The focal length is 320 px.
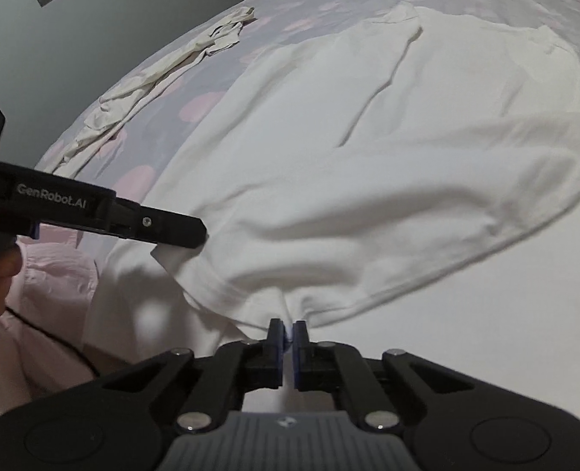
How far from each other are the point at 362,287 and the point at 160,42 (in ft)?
6.266

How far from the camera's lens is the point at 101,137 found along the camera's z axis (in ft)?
1.602

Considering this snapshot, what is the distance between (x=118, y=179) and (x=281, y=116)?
0.225 m

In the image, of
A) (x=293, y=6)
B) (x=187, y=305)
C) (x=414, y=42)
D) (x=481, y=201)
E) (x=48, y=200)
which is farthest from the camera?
(x=293, y=6)

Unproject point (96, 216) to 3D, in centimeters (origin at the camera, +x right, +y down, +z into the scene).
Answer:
(-9.8, -1.1, 14.2)

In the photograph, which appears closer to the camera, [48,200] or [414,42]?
[48,200]

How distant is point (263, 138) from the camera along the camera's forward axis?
12.19 inches

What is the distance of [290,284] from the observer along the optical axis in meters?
0.174

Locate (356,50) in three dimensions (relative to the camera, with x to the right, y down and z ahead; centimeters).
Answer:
(8.6, -24.5, 36.5)

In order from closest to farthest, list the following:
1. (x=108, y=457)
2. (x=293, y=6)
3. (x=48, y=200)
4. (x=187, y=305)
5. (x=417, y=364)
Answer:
(x=108, y=457) → (x=417, y=364) → (x=48, y=200) → (x=187, y=305) → (x=293, y=6)

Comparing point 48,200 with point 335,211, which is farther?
point 335,211

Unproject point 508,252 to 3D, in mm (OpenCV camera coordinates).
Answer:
(137, 9, 167)

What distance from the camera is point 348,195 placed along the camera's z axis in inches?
6.74

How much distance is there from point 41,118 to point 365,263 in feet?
5.552

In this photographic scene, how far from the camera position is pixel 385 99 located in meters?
0.294

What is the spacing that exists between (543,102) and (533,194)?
194 mm

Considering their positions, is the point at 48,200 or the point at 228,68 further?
the point at 228,68

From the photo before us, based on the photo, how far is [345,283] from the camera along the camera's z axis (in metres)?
0.169

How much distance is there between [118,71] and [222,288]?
68.64 inches

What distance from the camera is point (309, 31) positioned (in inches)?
19.48

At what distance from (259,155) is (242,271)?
0.152m

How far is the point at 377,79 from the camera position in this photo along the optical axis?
316 mm

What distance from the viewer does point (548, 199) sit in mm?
155
